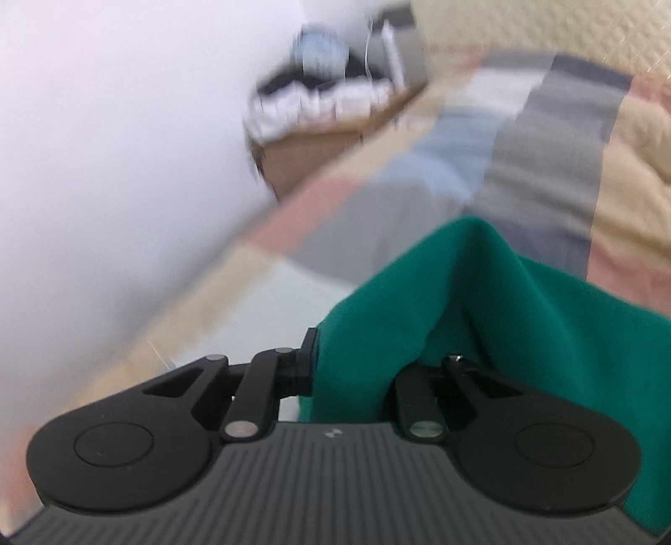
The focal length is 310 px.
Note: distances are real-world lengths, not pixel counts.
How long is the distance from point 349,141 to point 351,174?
0.279m

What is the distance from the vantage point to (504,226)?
0.322 meters

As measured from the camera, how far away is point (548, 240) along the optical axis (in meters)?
0.292

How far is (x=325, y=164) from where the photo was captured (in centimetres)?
80.6

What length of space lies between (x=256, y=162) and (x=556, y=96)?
0.858 metres

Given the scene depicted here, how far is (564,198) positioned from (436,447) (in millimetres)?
380

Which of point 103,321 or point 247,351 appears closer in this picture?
point 247,351

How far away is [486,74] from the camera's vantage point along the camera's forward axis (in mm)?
507

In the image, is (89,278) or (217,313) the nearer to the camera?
(217,313)

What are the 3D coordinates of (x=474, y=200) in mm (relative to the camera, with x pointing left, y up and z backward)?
(-175, 81, -366)

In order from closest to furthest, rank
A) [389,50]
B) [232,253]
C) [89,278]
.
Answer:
1. [232,253]
2. [89,278]
3. [389,50]

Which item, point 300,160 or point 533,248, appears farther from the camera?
point 300,160

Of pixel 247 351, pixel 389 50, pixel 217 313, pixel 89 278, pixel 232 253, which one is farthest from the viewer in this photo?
pixel 389 50

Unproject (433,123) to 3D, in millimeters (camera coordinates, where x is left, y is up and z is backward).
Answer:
(-184, 266, -534)

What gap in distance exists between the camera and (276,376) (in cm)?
8.7

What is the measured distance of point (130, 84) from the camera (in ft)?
2.030

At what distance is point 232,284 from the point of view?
373 millimetres

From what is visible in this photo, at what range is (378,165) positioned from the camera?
49.3 cm

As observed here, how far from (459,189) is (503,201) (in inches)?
2.52

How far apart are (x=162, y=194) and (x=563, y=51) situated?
1.153m

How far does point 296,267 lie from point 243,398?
0.293 metres

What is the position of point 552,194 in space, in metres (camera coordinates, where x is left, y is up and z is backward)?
(-0.268, 0.087, -0.318)

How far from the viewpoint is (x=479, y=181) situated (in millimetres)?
391
